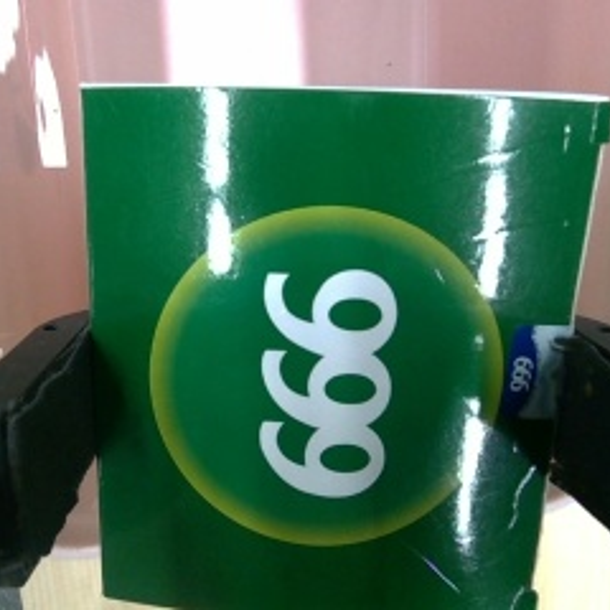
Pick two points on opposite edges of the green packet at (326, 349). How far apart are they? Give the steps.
True size ≈ 6.6 cm
Opposite edges: (96, 346), (543, 353)
Size in pixels = √((543 − 96)² + (353 − 346)²) = 447 px
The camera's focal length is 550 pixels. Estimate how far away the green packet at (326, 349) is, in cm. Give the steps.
Distance from the camera = focal length × true size ÷ size in pixels = 550 × 6.6 ÷ 447 = 8.1 cm
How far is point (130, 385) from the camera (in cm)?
8.4
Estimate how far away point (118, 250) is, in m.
0.08
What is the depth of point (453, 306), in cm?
7.8
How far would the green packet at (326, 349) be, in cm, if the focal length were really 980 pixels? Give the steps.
Distance from the camera = focal length × true size ÷ size in pixels = 980 × 6.6 ÷ 447 = 14.5 cm
